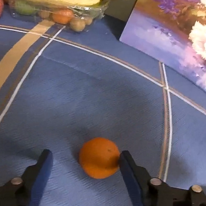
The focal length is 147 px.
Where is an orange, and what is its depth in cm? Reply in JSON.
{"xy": [99, 158], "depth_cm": 11.7}
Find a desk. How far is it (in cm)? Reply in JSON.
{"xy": [106, 94], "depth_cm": 17.8}
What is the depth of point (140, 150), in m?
0.157
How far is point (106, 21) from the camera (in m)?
0.267
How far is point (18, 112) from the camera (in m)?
0.142
